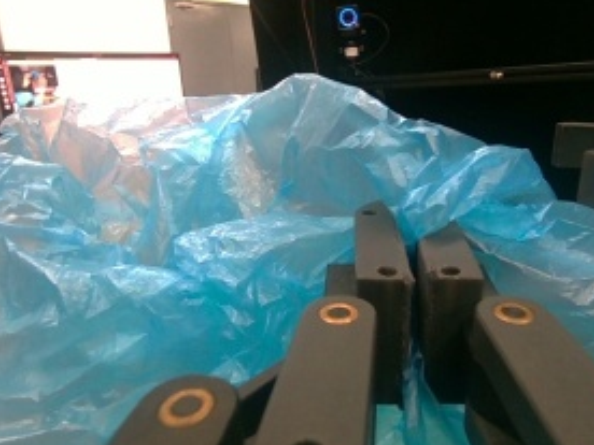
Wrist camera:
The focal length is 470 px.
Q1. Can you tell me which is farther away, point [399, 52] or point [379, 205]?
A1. Between point [399, 52] and point [379, 205], the one lying at greater depth is point [399, 52].

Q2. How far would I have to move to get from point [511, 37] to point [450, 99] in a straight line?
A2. The straight-line distance between point [511, 37] and point [450, 99] is 0.23 m.

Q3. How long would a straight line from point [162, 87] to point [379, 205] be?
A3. Measured in 3D, the distance from point [162, 87] to point [379, 205] is 1.87 m.

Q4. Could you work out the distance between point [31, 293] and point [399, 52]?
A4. Taking depth into account, point [31, 293] and point [399, 52] are 1.42 m apart.

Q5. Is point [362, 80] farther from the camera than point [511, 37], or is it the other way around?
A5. Comparing point [362, 80] with point [511, 37], the object at greater depth is point [362, 80].

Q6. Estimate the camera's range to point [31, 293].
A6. The z-distance from the camera to point [31, 293] is 0.15 m.

